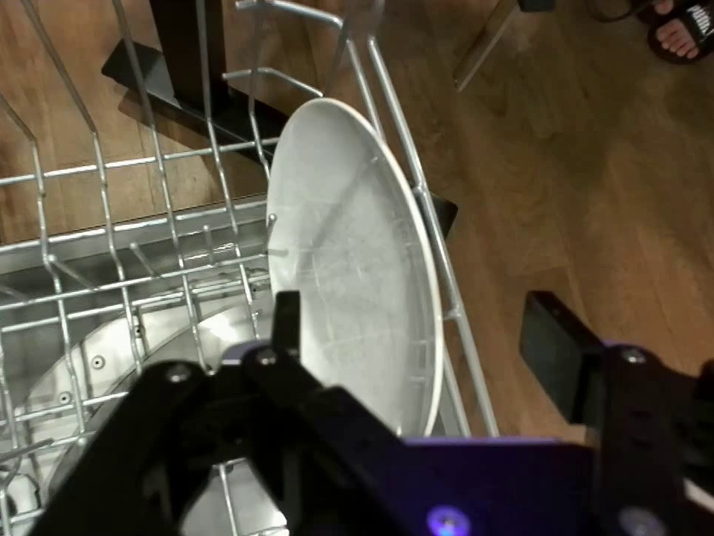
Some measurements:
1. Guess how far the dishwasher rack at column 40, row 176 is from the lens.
36.2 cm
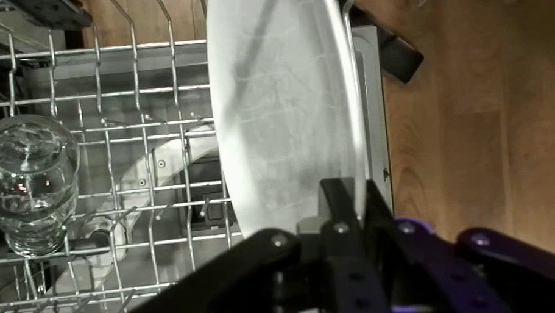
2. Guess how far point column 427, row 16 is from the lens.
111.9 cm
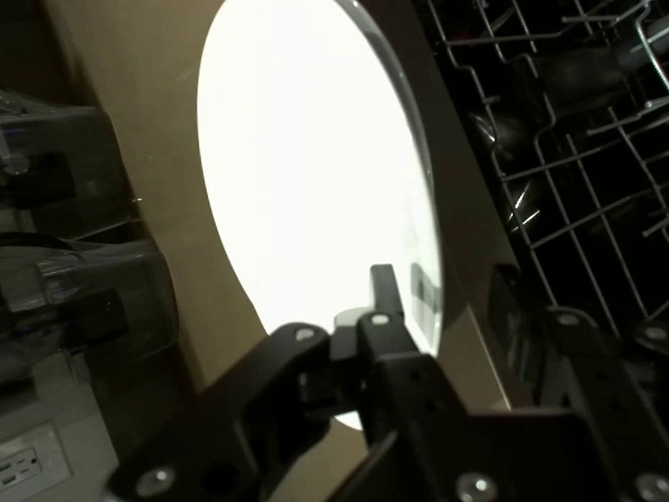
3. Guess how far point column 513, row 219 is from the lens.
39.5 cm
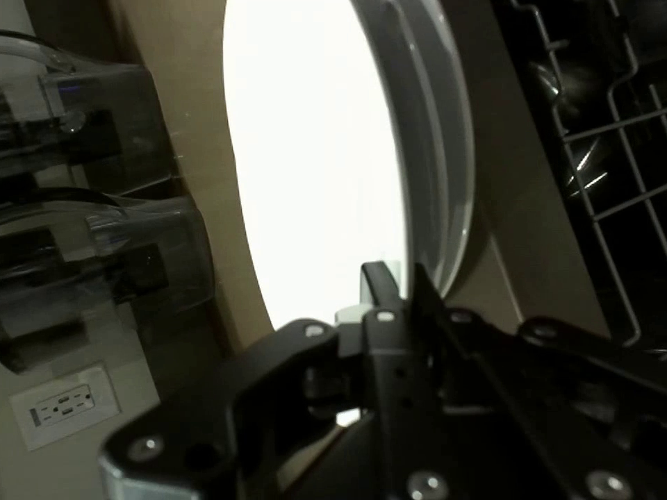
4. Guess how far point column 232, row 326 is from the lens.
64.0 cm
